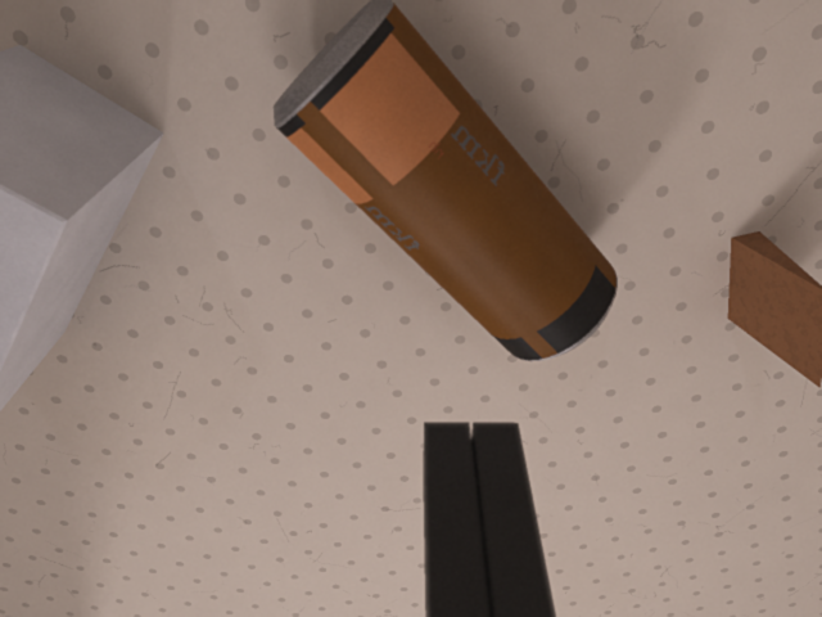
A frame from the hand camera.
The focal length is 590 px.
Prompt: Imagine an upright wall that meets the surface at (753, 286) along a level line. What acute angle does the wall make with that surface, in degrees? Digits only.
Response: 12

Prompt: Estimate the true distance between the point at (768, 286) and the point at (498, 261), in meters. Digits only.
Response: 0.123

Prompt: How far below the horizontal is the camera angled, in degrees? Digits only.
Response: 57

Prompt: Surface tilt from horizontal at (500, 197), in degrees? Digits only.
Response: 35

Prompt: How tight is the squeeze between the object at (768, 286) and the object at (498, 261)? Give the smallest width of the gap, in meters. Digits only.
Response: 0.062

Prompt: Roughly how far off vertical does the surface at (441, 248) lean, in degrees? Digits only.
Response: 68

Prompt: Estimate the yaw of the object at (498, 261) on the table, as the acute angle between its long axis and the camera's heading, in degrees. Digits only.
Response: 41

